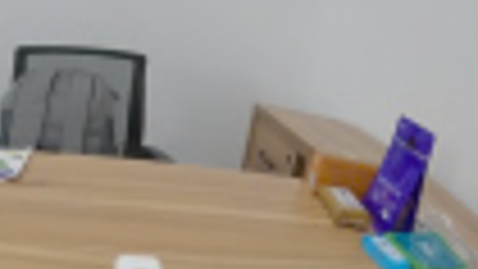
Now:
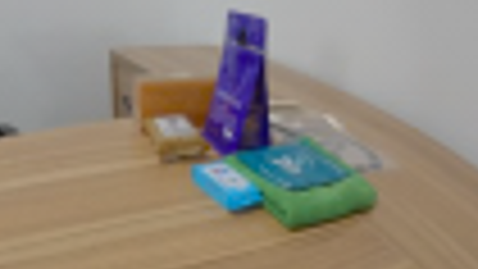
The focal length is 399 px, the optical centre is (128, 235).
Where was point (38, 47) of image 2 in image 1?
[183, 82]
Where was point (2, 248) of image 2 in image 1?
[235, 263]
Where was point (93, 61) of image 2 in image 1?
[228, 107]
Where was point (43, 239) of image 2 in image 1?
[266, 264]
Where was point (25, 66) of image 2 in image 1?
[166, 95]
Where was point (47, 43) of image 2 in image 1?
[192, 80]
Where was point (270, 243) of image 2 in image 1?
out of view
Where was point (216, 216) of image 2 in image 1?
out of view
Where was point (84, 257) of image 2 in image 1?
out of view
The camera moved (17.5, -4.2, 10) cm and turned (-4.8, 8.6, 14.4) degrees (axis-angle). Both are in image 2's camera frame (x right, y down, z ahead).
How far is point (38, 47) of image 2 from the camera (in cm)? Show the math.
Match in image 1: (183, 82)
Lens distortion: too large to triangulate
Depth by eye: about 147.3 cm
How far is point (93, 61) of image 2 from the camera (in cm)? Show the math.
Match in image 1: (228, 107)
Lens distortion: too large to triangulate
Depth by eye: about 158.1 cm
